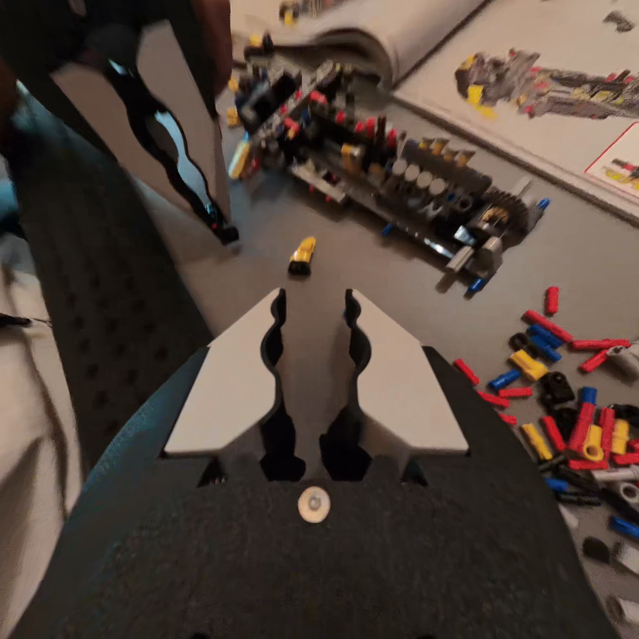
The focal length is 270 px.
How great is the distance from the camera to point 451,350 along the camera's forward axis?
6.11 inches

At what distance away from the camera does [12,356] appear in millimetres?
190

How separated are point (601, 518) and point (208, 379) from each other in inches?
7.12

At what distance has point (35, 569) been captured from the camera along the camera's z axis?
165 mm

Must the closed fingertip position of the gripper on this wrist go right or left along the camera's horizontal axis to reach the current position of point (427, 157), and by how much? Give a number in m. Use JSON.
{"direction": "right", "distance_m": 0.064}

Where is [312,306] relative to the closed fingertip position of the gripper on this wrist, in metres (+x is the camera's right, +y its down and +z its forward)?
(-0.004, 0.006, 0.029)

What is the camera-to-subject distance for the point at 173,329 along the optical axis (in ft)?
0.578

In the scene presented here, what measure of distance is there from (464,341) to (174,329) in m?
0.180

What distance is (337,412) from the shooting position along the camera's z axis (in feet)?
0.520

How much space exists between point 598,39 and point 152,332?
1.209 feet

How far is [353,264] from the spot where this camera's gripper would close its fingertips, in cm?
4.6

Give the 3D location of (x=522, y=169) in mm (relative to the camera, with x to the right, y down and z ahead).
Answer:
(134, -99, 177)

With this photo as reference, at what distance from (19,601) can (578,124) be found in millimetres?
453

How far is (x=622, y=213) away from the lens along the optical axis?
0.155 metres

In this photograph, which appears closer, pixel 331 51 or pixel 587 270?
pixel 587 270

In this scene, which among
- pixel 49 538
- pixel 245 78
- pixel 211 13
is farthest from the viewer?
pixel 245 78

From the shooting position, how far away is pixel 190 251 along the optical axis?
8.54 inches

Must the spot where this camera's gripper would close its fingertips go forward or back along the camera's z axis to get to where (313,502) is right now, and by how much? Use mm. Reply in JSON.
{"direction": "back", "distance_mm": 100}

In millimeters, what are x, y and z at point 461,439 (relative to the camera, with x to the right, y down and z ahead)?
(34, 29, 65)

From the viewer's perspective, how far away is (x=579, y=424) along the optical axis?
127 millimetres

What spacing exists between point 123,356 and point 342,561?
0.189 m

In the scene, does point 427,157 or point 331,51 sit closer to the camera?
point 427,157

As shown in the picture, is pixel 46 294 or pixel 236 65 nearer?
pixel 46 294

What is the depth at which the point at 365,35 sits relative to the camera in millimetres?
197

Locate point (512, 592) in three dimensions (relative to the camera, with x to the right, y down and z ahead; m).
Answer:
(0.029, 0.041, 0.040)

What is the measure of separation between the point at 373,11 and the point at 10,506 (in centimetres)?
40.2

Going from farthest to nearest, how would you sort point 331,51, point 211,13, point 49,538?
1. point 331,51
2. point 49,538
3. point 211,13
